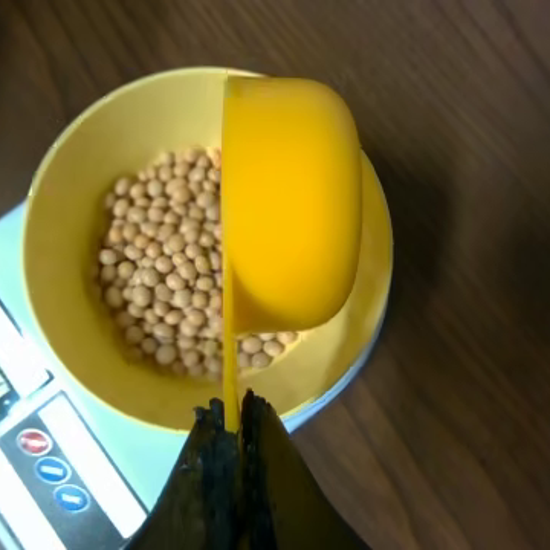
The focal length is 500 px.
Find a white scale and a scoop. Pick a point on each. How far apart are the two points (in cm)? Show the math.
White scale: pixel (63, 465), depth ≈ 21.1 cm
Scoop: pixel (291, 144), depth ≈ 9.8 cm
Offset in the image plane ≈ 13.5 cm
Depth offset = 21.1 - 9.8 = 11.3 cm
Straight-line distance = √(offset in the image plane² + depth offset²) = √(13.5² + 11.3²) = 17.6 cm
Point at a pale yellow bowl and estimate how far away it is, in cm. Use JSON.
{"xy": [158, 115], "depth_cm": 17.8}
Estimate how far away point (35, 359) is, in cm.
21.5
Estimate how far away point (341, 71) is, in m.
0.26
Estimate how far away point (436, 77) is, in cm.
25.6
